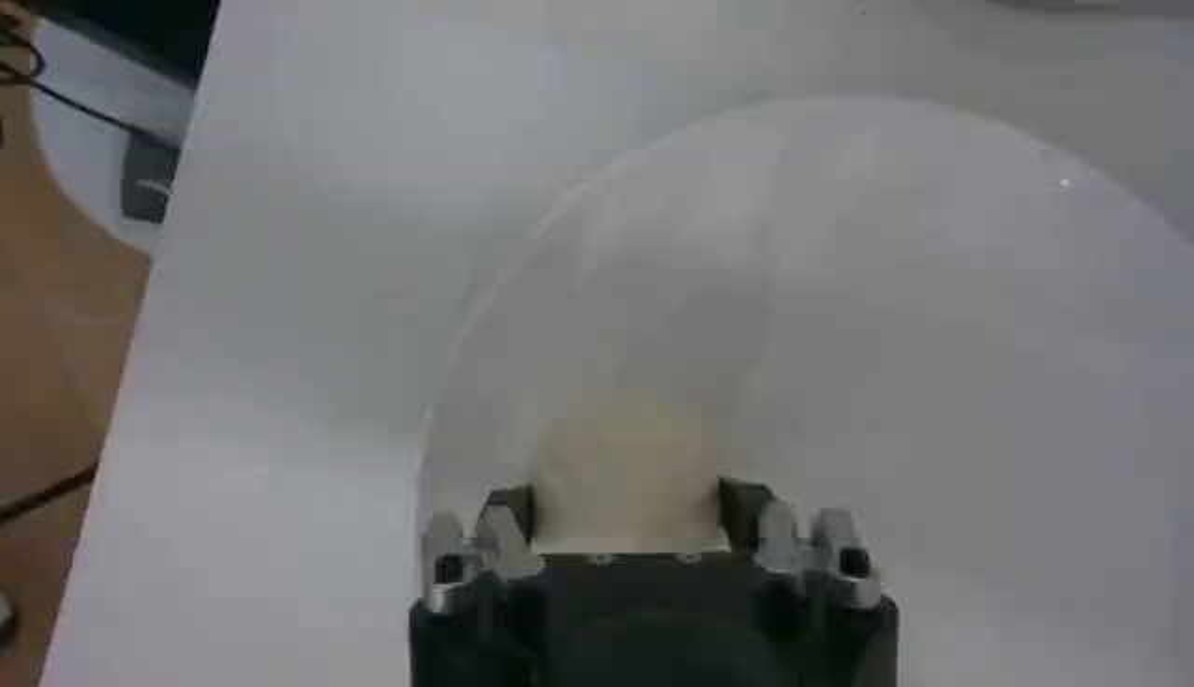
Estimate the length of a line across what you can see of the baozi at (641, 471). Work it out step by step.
Physical size ≈ 6.2 cm
Edges: (528, 475), (715, 469)
Size in pixels = sqrt((715 - 528)^2 + (475 - 469)^2) = 187 px
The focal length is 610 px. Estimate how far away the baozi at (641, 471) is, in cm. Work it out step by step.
Distance = focal length * physical size / size in pixels = 610 * 6.2 / 187 = 20.2 cm
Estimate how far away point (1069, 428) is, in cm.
22.6
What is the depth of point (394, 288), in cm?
25.1
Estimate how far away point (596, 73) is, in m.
0.253
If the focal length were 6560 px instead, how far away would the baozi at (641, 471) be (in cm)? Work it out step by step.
Distance = focal length * physical size / size in pixels = 6560 * 6.2 / 187 = 217.5 cm
